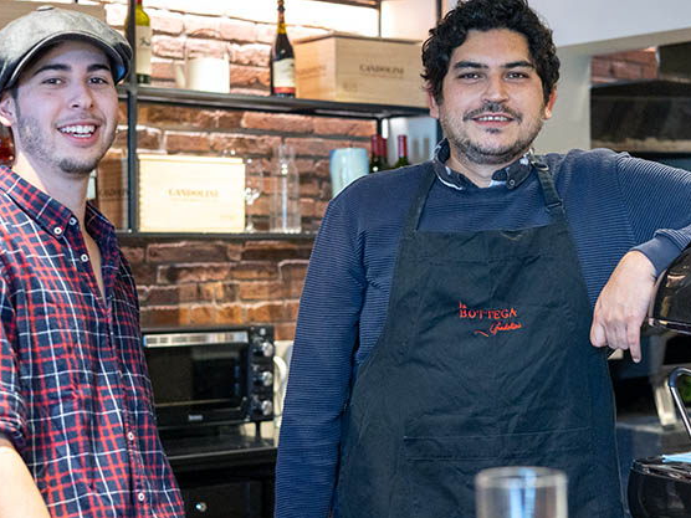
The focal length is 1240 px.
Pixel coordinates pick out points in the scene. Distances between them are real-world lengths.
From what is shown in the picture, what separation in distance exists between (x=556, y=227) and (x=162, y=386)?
1.76m

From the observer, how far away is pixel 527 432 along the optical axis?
2090mm

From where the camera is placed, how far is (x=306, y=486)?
2232 millimetres

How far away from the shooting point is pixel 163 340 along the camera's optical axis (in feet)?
12.0

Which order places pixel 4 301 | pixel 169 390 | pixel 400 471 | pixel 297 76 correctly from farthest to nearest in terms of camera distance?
pixel 297 76 → pixel 169 390 → pixel 400 471 → pixel 4 301

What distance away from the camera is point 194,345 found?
3736 millimetres

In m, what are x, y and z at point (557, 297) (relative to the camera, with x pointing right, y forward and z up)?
(0.37, 2.17, -0.07)

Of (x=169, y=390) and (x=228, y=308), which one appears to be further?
(x=228, y=308)

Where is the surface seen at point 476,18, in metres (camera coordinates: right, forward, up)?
(0.24, 2.30, 0.45)

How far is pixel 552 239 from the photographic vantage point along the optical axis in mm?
2213

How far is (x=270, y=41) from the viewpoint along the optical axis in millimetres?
4508

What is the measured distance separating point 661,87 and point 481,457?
3029 millimetres

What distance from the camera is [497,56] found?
2.28 meters

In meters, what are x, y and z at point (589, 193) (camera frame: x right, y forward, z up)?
(0.44, 2.25, 0.12)

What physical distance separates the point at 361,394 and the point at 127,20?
2066 mm

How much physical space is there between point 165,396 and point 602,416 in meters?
1.81

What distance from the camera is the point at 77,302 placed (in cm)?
182

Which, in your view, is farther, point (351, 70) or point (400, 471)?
point (351, 70)

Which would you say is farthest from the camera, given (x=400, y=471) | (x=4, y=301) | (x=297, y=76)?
(x=297, y=76)

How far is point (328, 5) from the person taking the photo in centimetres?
466

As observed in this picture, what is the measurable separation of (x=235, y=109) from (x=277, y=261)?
569mm

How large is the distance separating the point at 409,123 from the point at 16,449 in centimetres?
322

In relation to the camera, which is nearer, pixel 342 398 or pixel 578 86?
pixel 342 398
